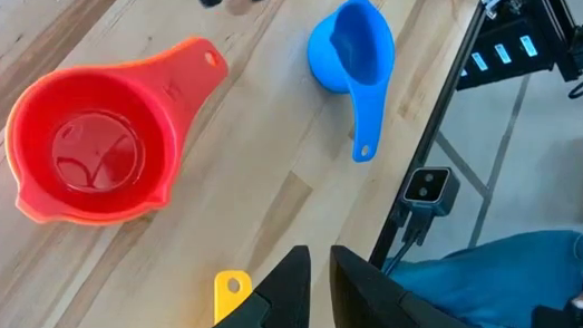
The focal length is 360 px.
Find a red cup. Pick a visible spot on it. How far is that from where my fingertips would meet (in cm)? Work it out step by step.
Where the fingertips would meet: at (323, 263), depth ≈ 11.0 cm
Red cup: at (100, 119), depth ≈ 22.6 cm
Forward = object depth - fingertip depth = 22.6 - 11.0 = 11.6 cm
Right of the fingertips ≈ -13.0 cm
Down from the fingertips ≈ -7.0 cm
Total distance = √(forward² + right² + down²) = √(11.6² + (-13.0)² + (-7.0)²) = 18.8 cm
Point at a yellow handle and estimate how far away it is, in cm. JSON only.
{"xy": [222, 298], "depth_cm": 25.9}
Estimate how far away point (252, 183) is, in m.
0.306
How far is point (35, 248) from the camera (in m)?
0.222
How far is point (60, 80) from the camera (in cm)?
18.3
